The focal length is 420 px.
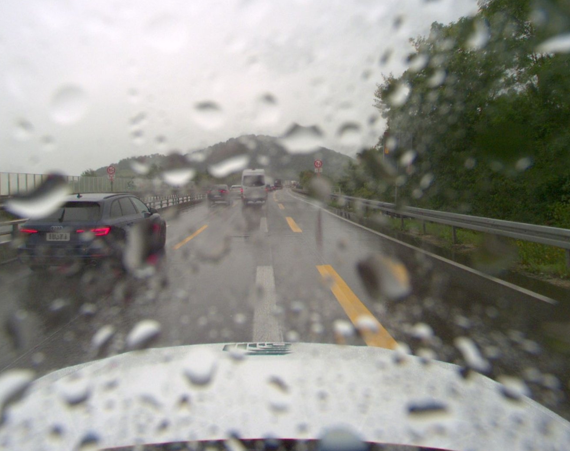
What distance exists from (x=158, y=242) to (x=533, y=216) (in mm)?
11527

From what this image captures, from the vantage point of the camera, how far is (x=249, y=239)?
29839 millimetres

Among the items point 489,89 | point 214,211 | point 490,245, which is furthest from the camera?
point 214,211

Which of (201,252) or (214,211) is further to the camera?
(214,211)

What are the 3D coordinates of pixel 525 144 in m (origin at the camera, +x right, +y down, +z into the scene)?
(8.06, -2.76, 14.78)

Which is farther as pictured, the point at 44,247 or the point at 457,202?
the point at 457,202

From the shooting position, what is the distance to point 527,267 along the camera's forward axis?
26.0 feet

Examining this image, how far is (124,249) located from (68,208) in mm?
1053

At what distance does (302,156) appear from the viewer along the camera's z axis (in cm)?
3806

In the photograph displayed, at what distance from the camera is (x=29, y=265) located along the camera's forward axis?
19.9ft

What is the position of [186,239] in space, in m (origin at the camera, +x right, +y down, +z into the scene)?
(-2.90, 0.37, 12.03)

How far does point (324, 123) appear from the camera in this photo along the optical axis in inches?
1473

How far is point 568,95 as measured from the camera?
1546cm

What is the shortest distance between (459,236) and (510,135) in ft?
19.6

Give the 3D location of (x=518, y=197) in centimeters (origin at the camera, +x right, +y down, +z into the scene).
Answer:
(790, -102, 1508)

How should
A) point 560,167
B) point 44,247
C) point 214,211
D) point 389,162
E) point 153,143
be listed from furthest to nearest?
point 153,143
point 214,211
point 389,162
point 560,167
point 44,247

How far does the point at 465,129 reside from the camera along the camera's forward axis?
17900 mm

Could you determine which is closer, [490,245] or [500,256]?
[500,256]

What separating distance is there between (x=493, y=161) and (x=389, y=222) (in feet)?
15.1

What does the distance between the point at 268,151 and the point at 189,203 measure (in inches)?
435

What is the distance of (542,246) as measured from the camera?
8863 mm

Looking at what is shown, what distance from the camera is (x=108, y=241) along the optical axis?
667 cm

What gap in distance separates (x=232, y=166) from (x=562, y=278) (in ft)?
78.9
